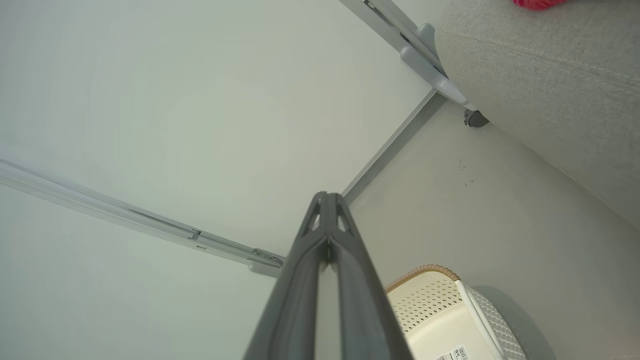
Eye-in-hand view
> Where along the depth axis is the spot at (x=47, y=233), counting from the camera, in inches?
25.4 in
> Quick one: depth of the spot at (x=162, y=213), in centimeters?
99.0 cm
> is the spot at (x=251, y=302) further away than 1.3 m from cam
No
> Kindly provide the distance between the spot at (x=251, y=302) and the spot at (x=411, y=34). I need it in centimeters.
98.1 cm
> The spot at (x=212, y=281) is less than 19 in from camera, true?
No
